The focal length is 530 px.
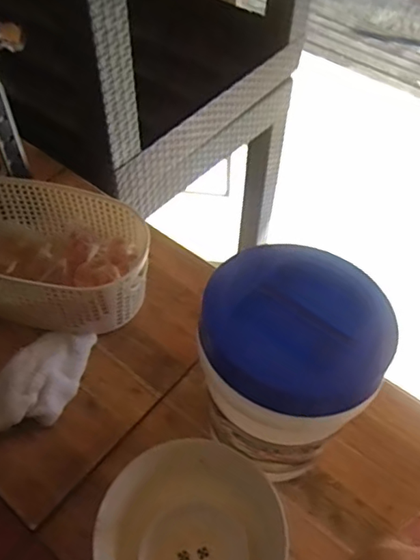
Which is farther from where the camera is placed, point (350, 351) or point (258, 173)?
point (258, 173)

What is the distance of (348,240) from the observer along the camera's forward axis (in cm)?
177.5

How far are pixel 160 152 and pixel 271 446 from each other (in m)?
0.630

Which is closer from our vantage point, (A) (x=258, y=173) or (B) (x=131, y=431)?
(B) (x=131, y=431)

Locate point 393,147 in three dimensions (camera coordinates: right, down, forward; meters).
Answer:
(0.675, -0.490, 1.990)

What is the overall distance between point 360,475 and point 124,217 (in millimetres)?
423

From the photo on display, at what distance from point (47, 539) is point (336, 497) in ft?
1.028

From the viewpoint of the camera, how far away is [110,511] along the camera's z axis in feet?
1.631

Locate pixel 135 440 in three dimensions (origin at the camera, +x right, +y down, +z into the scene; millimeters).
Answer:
(-88, 189, 620)

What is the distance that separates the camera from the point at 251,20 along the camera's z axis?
125.9cm

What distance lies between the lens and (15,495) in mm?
574

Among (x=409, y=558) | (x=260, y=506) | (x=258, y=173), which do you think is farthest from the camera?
(x=258, y=173)

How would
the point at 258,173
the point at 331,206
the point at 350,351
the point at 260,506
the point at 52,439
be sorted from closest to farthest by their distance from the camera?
the point at 350,351 → the point at 260,506 → the point at 52,439 → the point at 258,173 → the point at 331,206

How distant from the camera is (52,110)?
1.438 m

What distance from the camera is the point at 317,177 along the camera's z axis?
73.33 inches

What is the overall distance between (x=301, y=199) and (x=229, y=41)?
66.5 cm

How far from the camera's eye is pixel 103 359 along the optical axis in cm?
66.7

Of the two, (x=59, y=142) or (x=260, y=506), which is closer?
(x=260, y=506)

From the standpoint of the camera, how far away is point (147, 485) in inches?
20.97

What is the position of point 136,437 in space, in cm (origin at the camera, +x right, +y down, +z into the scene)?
(-8.6, 18.5, 62.2)

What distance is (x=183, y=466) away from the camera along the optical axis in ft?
1.790

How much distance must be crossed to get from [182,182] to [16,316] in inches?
20.72

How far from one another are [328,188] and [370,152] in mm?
242
